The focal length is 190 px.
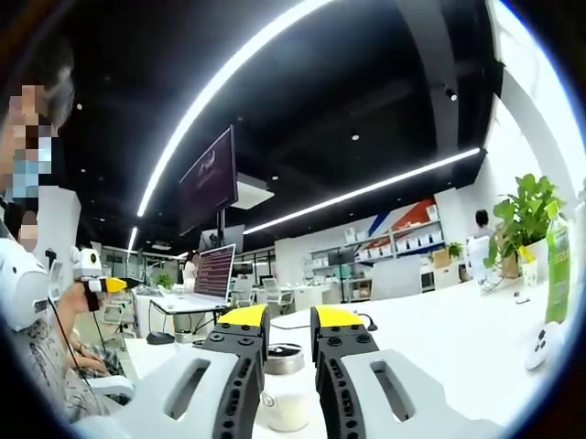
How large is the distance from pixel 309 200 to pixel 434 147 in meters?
3.098

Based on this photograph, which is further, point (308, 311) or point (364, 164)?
point (364, 164)

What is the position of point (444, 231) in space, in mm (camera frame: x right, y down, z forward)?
(3929, 351, 3775)

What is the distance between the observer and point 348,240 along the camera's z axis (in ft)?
18.326

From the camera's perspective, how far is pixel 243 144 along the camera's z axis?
2680 millimetres

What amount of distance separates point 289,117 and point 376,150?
1.657 meters

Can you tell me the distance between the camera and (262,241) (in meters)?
6.284

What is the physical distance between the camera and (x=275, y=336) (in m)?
0.585

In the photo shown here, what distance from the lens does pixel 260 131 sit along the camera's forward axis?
97.22 inches

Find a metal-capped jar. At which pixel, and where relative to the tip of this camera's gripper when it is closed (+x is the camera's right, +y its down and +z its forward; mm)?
(284, 358), offset (-18, 87, 28)

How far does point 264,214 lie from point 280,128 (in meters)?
2.883

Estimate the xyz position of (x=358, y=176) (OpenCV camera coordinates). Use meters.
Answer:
(1.388, -0.853, 3.745)

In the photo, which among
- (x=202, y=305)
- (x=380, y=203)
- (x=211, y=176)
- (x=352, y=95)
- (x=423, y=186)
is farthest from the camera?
(x=380, y=203)

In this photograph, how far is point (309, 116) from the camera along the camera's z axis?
2286mm

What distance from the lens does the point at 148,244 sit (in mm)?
5094

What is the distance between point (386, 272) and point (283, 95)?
216.7cm

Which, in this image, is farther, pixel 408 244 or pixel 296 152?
pixel 408 244

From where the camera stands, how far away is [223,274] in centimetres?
71.9

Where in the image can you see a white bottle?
[287, 412]
